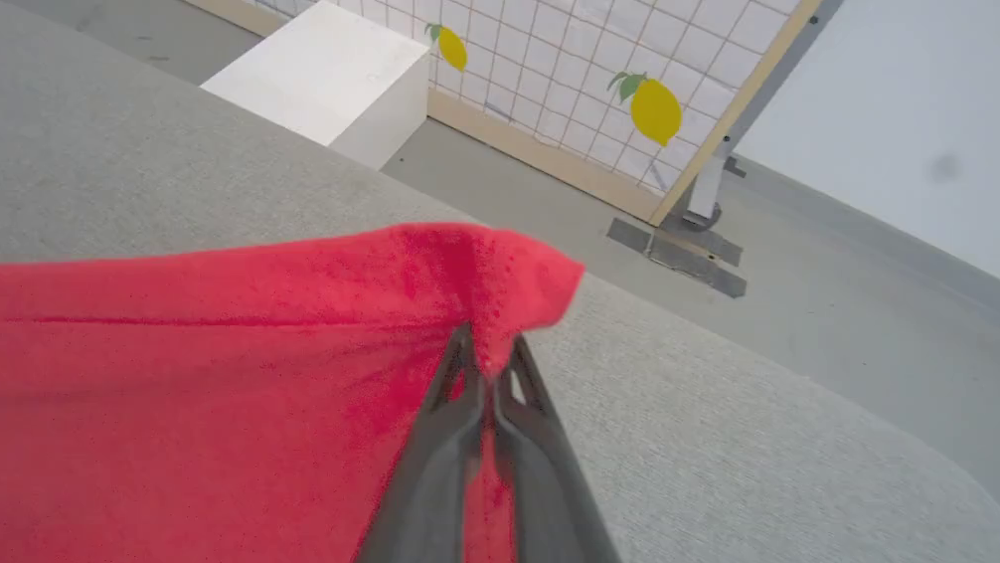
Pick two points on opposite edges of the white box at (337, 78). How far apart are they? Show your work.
True size ≈ 29.3 cm
Edges: (261, 41), (423, 121)
Size in pixels = sqrt((423 - 261)^2 + (121 - 41)^2) = 181 px
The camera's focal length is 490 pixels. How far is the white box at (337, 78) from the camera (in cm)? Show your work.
Depth = focal length * true size / size in pixels = 490 * 29.3 / 181 = 79.3 cm
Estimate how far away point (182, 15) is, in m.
1.01
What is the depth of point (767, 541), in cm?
27.8
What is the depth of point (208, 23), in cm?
100.7
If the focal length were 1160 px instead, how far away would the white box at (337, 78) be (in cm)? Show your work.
Depth = focal length * true size / size in pixels = 1160 * 29.3 / 181 = 187.8 cm
